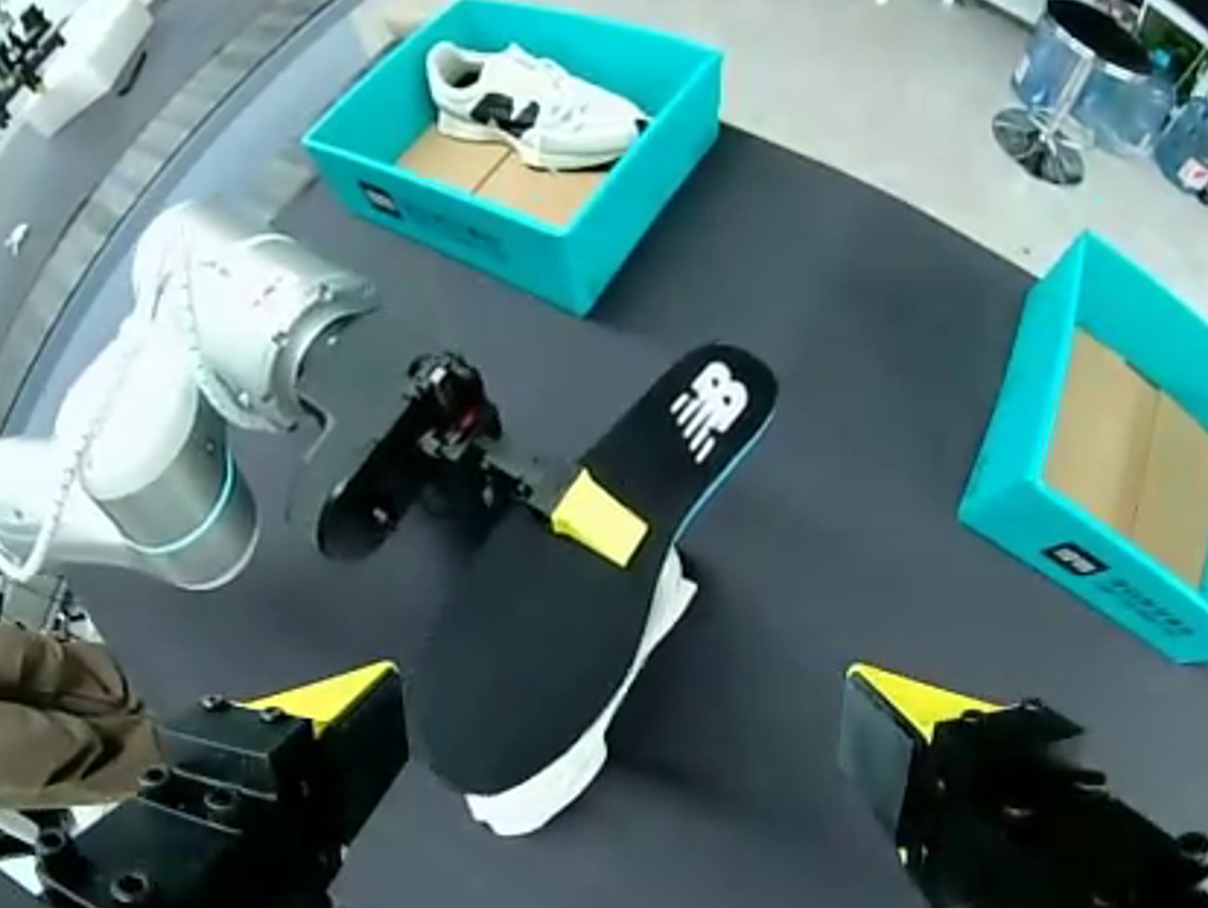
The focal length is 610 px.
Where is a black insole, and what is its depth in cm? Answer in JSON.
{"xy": [532, 646], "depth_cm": 24.8}
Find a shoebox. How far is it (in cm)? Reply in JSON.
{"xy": [1136, 465], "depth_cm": 51.5}
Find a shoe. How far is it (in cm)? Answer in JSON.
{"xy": [512, 97], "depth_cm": 61.0}
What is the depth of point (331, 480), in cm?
24.8
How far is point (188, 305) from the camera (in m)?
0.291
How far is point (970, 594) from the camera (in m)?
0.504
